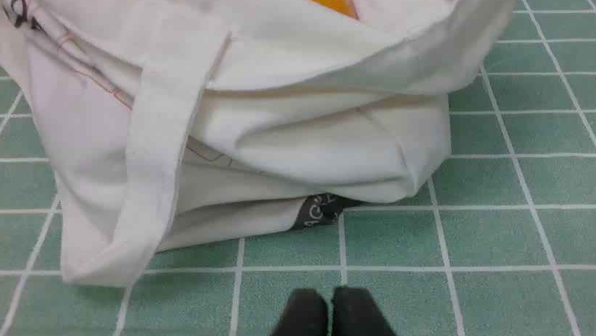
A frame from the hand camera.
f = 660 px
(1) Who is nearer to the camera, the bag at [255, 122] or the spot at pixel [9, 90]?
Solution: The bag at [255, 122]
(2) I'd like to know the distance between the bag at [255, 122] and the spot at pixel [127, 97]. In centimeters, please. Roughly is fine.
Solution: ~5 centimeters
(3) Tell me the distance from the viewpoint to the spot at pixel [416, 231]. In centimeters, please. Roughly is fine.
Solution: ~32 centimeters
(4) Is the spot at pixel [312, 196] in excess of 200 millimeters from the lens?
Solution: Yes
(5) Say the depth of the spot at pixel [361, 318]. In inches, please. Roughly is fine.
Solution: ~4 inches
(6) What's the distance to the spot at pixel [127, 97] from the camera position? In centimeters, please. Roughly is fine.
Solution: ~25 centimeters
